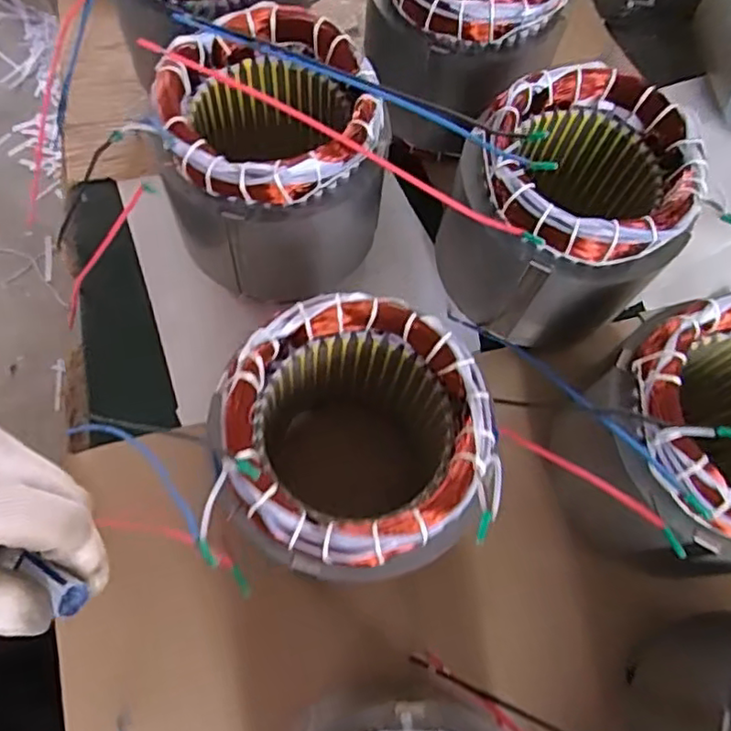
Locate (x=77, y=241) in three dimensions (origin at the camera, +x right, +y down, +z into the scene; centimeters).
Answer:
(-24.7, -10.6, 54.1)

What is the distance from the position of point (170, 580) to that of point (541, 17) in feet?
1.610

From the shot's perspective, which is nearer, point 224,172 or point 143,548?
point 224,172

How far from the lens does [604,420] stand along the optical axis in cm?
34.7

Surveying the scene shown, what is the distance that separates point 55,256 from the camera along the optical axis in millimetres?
1473

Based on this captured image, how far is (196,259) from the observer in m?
0.532

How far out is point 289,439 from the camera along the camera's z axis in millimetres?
477

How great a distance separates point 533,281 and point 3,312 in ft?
4.599

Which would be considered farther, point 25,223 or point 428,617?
point 25,223

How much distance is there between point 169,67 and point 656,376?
345mm

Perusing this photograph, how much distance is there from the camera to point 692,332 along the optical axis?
0.348 metres

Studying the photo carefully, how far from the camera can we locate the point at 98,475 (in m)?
0.457

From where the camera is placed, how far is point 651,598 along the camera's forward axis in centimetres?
43.4

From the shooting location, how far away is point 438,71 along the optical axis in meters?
0.482

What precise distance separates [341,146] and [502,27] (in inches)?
6.84

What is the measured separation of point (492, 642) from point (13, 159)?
1.630 meters

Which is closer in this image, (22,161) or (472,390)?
(472,390)

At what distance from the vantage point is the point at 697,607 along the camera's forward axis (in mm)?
421

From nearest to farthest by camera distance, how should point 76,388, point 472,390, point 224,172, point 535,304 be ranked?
point 472,390 < point 224,172 < point 535,304 < point 76,388

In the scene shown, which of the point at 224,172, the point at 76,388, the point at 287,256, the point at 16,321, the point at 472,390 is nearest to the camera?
the point at 472,390

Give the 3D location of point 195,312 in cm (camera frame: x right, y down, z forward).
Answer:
(-14.1, -4.4, 52.6)

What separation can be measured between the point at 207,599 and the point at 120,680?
0.238 ft

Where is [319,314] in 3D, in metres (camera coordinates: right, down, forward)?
(-0.025, -0.027, 0.339)
